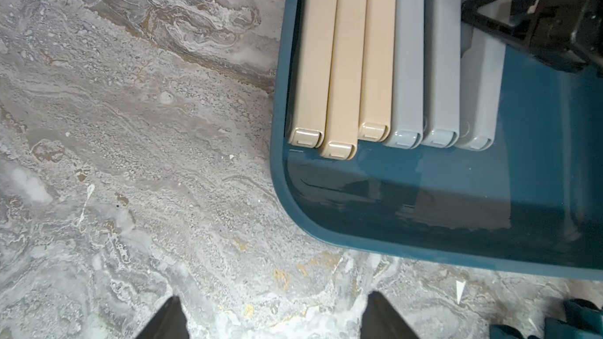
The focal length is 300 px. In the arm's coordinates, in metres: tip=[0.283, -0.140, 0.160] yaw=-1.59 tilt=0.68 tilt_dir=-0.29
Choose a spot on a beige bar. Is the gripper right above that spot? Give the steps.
Beige bar: at (348, 41)
Going straight down, the gripper lands at: (238, 238)
Error right in the image ≈ 0.083 m
Error up in the image ≈ 0.146 m
Image right, in the arm's axes = (cos(yaw), sin(yaw)) = (cos(-1.59), sin(-1.59)) = (-0.019, -1.000)
Image up, in the arm's axes = (-sin(yaw), cos(yaw)) = (1.000, -0.019)
Move = error right * image right + error up * image up = 0.083 * (-0.019, -1.000) + 0.146 * (1.000, -0.019) = (0.144, -0.086) m
Goal = tip + move = (0.283, -0.140) + (0.144, -0.086) = (0.427, -0.226) m
Length of the move = sqrt(0.144^2 + (-0.086)^2) = 0.168 m
Lined up (within 0.02 m)? 0.168 >= 0.02, so no
